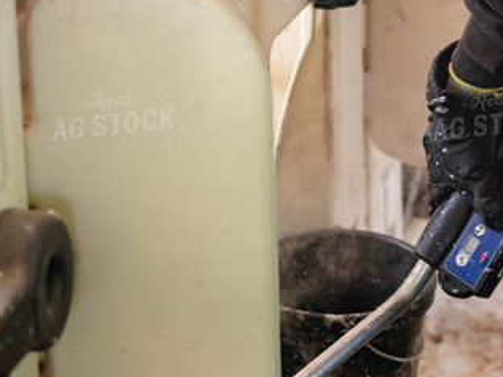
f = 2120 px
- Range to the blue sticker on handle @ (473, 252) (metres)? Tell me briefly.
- About 2.51 m from the camera.
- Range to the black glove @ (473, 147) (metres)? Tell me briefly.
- 2.49 m.
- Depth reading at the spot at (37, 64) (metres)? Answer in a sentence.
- I'd say 1.98 m.
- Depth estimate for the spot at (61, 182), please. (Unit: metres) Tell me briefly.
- 2.03 m, roughly.
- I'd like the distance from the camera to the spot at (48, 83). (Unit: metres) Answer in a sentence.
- That's 1.99 m.
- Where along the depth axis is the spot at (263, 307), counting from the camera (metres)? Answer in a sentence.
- It's roughly 2.06 m from the lens.
